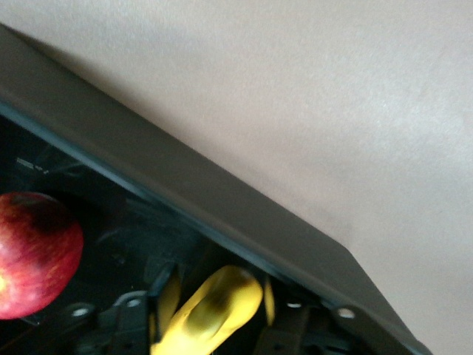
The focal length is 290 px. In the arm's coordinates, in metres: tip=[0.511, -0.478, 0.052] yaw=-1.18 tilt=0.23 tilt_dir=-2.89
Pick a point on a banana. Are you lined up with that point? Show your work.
Banana: pixel (225, 302)
Going straight down, the gripper lands at: (222, 275)
Offset right in the picture ≈ 0.003 m
Offset up in the picture ≈ -0.010 m
Picture right, in the arm's axes = (cos(yaw), sin(yaw)) = (cos(-1.18), sin(-1.18)) = (0.381, -0.925)
Picture up, in the arm's axes = (-sin(yaw), cos(yaw)) = (0.925, 0.381)
Move = offset right · picture right + offset up · picture up = 0.003 · (0.381, -0.925) + (-0.010) · (0.925, 0.381) = (-0.008, -0.007) m
Target = tip + move = (0.511, -0.478) + (-0.008, -0.007) = (0.503, -0.485) m
Length of the move = √((-0.008)² + (-0.007)²) = 0.011 m
Lined up (within 0.02 m)? 0.011 < 0.02, so yes
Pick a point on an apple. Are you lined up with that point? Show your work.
Apple: pixel (41, 239)
Going straight down, the gripper lands at: (222, 275)
Offset right in the picture ≈ -0.103 m
Offset up in the picture ≈ 0.029 m
Picture right, in the arm's axes = (cos(yaw), sin(yaw)) = (cos(-1.18), sin(-1.18)) = (0.381, -0.925)
Picture up, in the arm's axes = (-sin(yaw), cos(yaw)) = (0.925, 0.381)
Move = offset right · picture right + offset up · picture up = -0.103 · (0.381, -0.925) + 0.029 · (0.925, 0.381) = (-0.012, 0.106) m
Target = tip + move = (0.511, -0.478) + (-0.012, 0.106) = (0.499, -0.372) m
Length of the move = √((-0.012)² + 0.106²) = 0.107 m
Lined up (within 0.02 m)? 0.107 ≥ 0.02, so no
